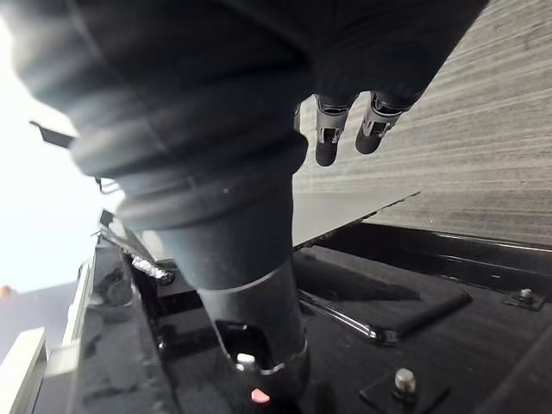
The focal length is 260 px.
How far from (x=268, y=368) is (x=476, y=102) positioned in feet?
1.889

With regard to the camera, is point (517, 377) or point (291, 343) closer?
point (291, 343)

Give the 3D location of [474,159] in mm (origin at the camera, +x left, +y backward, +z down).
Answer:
(-371, -471, -104)

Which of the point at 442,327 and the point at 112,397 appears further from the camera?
the point at 442,327

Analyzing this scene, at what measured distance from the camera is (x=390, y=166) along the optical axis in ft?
2.003

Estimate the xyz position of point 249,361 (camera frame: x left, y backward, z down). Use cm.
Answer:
(0.6, -9.0, 4.9)

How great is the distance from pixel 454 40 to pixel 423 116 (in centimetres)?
54.2

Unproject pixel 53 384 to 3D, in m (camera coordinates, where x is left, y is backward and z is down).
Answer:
(0.093, -0.112, 0.072)

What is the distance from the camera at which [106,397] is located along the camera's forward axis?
4.18 inches

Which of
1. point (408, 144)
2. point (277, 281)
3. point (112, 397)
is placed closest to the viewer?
point (277, 281)

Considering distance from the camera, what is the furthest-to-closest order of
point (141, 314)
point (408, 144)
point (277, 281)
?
point (408, 144) → point (141, 314) → point (277, 281)

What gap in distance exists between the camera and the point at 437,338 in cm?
18.7

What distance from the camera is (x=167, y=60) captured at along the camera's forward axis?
0.050 m

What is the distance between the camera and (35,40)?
0.042 metres

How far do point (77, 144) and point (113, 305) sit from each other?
0.141 metres

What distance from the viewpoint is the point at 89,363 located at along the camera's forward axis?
0.443 feet

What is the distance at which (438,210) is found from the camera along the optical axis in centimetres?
53.3

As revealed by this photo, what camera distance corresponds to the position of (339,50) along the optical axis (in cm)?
6.4

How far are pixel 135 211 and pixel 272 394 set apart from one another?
9.1 cm

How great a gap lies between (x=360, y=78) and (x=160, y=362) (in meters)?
0.153

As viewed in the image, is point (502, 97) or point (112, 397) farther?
point (502, 97)

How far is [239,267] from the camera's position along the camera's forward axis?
71 mm

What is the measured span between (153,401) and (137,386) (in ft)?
0.035
